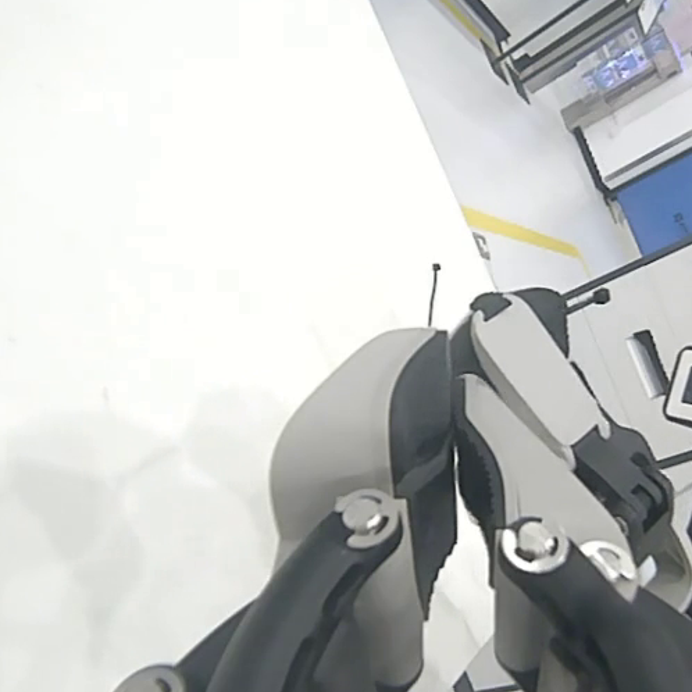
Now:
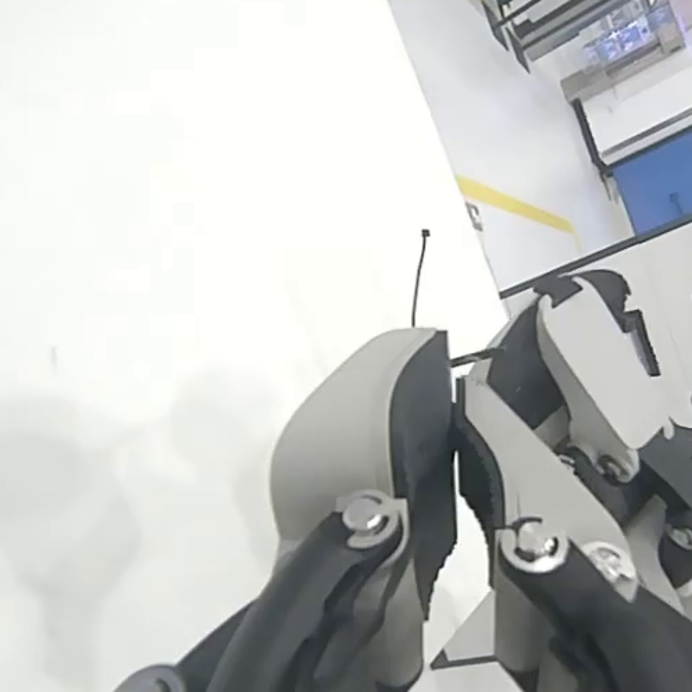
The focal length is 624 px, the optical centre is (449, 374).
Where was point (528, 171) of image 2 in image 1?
[533, 199]
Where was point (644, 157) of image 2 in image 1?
[646, 180]
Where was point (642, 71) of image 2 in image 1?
[640, 97]
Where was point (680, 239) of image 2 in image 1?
[684, 259]
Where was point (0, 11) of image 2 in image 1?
[50, 91]
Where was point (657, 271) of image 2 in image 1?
[663, 292]
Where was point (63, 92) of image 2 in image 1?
[105, 159]
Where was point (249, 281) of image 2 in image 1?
[274, 320]
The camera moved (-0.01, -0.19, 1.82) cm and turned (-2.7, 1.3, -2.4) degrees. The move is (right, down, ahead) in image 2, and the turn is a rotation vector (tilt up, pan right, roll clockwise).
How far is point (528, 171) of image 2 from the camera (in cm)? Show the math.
In image 1: (533, 199)
Lens distortion: small
With the camera's turn undone = (533, 199) rotated by (2.7, -1.3, 2.4) degrees = (528, 171)
Disparity in x = 528 - 528 = 0 px, too small to triangulate
Depth by eye ≈ 284.2 cm
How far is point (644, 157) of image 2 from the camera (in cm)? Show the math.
In image 1: (646, 180)
Lens distortion: small
With the camera's turn undone = (646, 180) rotated by (2.7, -1.3, 2.4) degrees = (642, 157)
Disparity in x = 642 - 644 = -2 px, too small to triangulate
Depth by eye ≈ 438.1 cm
